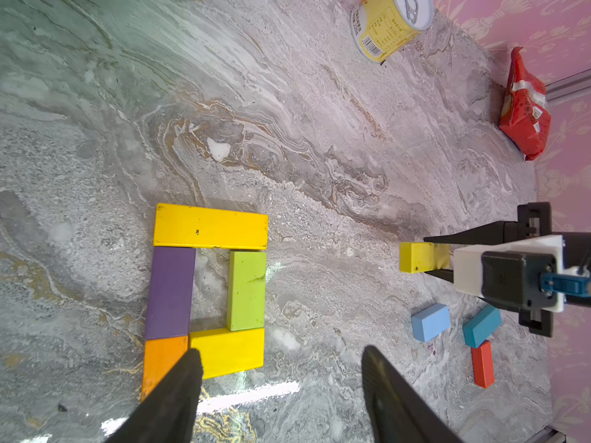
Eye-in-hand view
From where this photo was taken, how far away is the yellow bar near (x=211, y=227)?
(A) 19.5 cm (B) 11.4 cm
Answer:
A
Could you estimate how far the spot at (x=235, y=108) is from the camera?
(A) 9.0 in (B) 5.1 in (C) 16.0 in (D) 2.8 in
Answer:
A
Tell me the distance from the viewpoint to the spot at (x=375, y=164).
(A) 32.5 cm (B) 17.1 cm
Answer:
A
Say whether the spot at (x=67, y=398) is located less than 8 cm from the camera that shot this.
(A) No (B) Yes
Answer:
A
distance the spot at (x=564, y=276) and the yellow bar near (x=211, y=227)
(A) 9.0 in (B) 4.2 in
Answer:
A
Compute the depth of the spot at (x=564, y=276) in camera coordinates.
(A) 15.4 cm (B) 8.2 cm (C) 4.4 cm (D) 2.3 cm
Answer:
A
